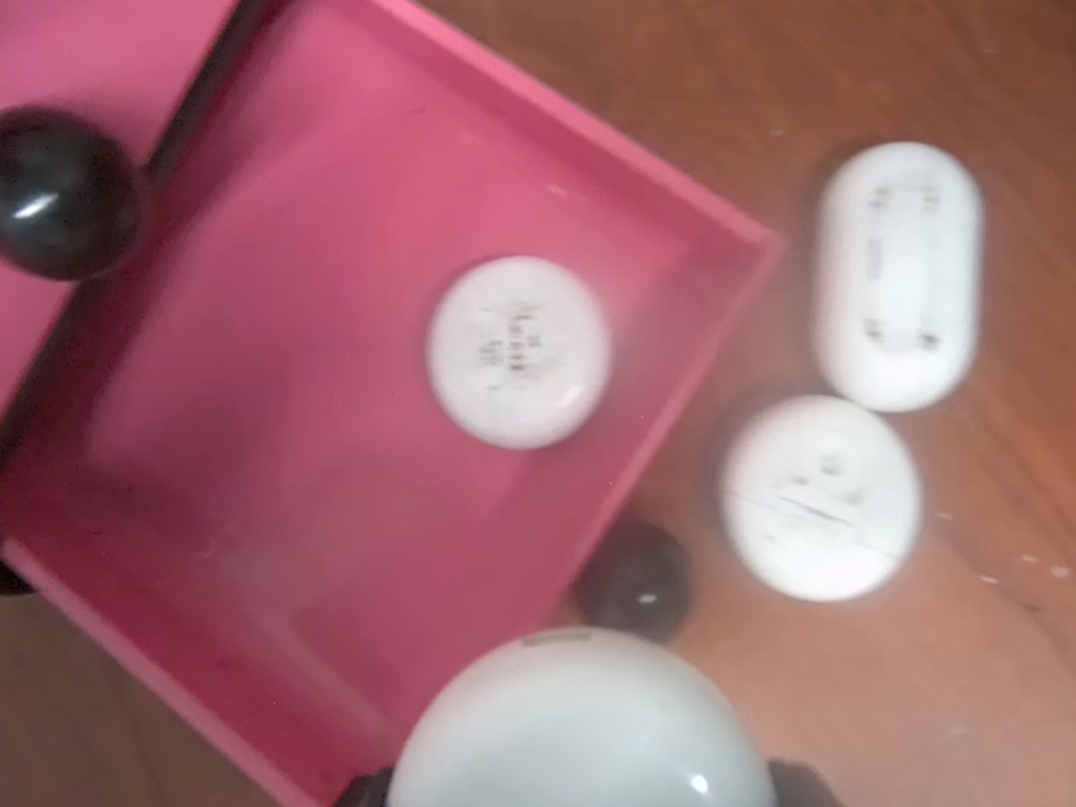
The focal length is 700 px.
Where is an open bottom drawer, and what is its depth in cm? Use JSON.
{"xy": [292, 511], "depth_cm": 21.8}
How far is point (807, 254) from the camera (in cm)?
20.9
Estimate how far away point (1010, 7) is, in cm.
21.0
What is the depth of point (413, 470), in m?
0.214
